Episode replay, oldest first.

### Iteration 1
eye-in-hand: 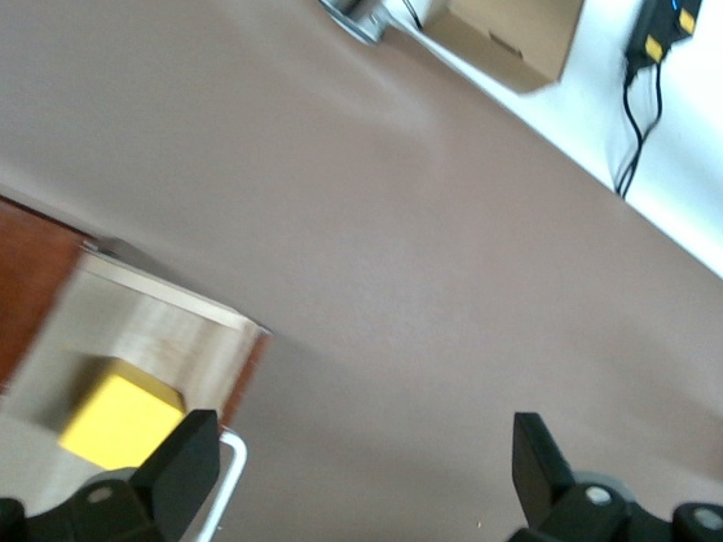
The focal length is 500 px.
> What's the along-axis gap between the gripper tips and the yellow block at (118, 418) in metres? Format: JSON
{"result_m": 0.13}

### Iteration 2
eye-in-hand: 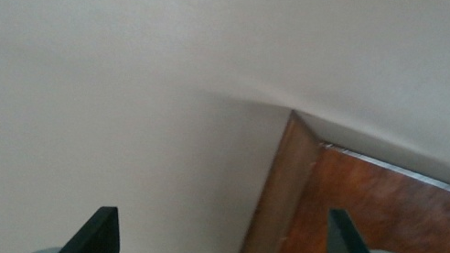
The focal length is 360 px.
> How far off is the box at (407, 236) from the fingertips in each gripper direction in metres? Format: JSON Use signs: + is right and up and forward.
{"right_m": 0.18, "up_m": -0.11, "forward_m": 0.21}
